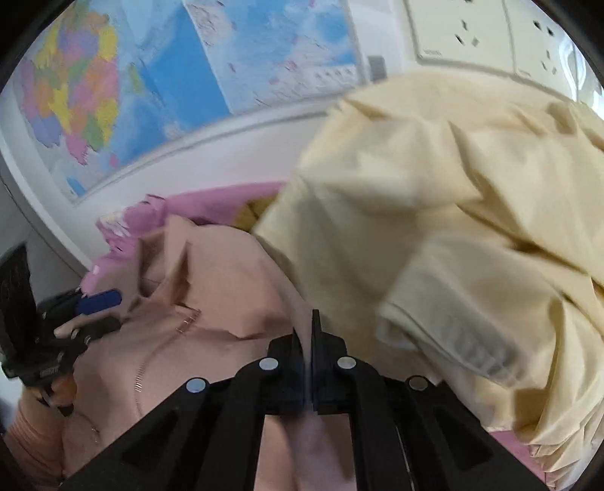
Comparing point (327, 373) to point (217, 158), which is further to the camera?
point (217, 158)

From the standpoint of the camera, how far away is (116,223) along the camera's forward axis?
40.6 cm

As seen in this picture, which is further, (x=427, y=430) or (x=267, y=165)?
(x=267, y=165)

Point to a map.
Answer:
[150, 76]

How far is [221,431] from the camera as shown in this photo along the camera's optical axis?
0.148ft

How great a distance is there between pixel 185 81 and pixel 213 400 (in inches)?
10.27

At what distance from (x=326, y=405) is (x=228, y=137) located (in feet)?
0.814

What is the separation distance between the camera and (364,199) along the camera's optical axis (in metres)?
0.119

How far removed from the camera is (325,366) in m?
0.077

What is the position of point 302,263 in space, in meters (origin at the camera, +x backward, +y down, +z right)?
(-0.147, 0.003, 0.001)

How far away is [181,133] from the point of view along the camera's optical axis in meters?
0.217

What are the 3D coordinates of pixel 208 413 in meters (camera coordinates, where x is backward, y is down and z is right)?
(-0.057, 0.049, -0.029)

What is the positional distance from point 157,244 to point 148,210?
87mm

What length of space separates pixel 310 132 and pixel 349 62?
79 millimetres

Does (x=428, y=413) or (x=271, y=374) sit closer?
(x=428, y=413)

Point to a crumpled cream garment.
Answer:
(453, 226)

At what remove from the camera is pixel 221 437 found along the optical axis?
0.141ft

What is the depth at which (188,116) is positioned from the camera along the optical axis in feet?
0.646

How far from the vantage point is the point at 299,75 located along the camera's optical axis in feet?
0.494
